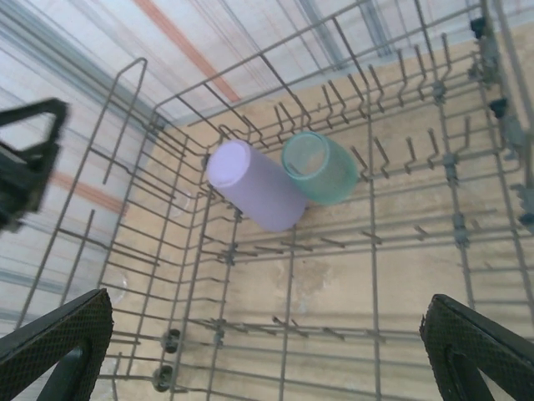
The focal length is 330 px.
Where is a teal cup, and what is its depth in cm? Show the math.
Pixel: (318, 164)
Opposite edges: (299, 187), (340, 146)
Size in pixels = √((340 − 299)² + (187 − 146)²) = 58 px
Actual size ≈ 6.3 cm
Distance = focal length × actual size ÷ size in pixels = 330 × 6.3 ÷ 58 = 35.8 cm
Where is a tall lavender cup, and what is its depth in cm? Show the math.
Pixel: (256, 184)
Opposite edges: (238, 207), (275, 163)
Size in pixels = √((275 − 238)² + (207 − 163)²) = 57 px
Actual size ≈ 6.8 cm
Distance = focal length × actual size ÷ size in pixels = 330 × 6.8 ÷ 57 = 39.4 cm
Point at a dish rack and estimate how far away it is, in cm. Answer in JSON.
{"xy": [234, 311], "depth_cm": 49.1}
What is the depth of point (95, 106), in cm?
81.5
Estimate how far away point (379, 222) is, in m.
0.42
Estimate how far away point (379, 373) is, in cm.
33.2
